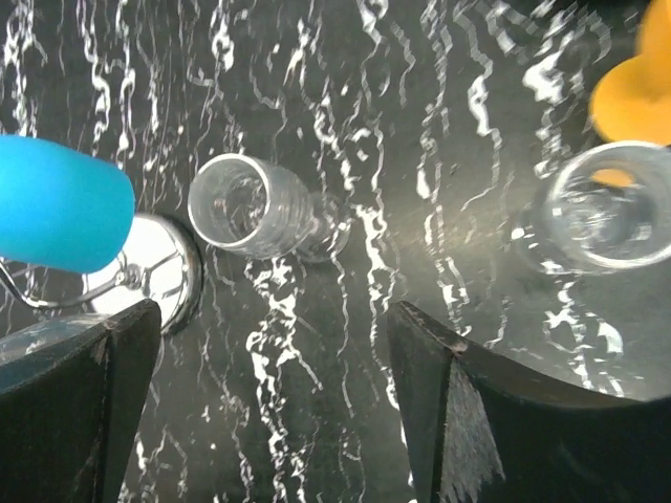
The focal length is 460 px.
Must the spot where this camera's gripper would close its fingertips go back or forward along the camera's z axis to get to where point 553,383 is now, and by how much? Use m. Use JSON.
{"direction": "back", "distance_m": 0.065}

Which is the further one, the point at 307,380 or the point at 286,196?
the point at 307,380

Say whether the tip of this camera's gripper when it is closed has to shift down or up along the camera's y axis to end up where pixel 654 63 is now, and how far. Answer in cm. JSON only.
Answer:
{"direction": "up", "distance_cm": 12.4}

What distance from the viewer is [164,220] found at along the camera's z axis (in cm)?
48.0

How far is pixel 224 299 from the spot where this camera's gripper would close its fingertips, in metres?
0.34

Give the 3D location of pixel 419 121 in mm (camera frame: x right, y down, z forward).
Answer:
(76, -120, 426)

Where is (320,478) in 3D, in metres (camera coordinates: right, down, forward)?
(-0.016, 0.220, 0.437)

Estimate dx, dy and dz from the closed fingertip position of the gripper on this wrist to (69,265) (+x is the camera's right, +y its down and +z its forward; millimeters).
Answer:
(-150, -10, 130)

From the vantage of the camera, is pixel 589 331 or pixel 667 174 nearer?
pixel 667 174

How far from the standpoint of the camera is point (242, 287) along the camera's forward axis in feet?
1.53

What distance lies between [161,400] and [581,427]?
51.1 centimetres

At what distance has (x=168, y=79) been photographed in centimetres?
50.2

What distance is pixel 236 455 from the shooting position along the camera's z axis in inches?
18.16

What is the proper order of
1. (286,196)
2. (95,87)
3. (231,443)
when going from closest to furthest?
1. (286,196)
2. (231,443)
3. (95,87)

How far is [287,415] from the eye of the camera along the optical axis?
17.64 inches

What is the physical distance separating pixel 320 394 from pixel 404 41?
34.5 cm

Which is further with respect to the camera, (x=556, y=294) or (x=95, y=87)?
(x=95, y=87)

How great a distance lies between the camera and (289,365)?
450 mm

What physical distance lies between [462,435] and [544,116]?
0.38 meters

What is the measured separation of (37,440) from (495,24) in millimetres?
453

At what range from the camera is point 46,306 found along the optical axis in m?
0.53

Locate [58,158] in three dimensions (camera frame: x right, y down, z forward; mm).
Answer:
(-162, -54, 251)

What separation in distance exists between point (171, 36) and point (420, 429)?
1.735ft

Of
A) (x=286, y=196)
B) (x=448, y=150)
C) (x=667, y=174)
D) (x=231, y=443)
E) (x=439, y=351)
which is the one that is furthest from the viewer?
(x=231, y=443)

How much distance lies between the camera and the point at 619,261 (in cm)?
22.3

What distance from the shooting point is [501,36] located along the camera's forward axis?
0.41 metres
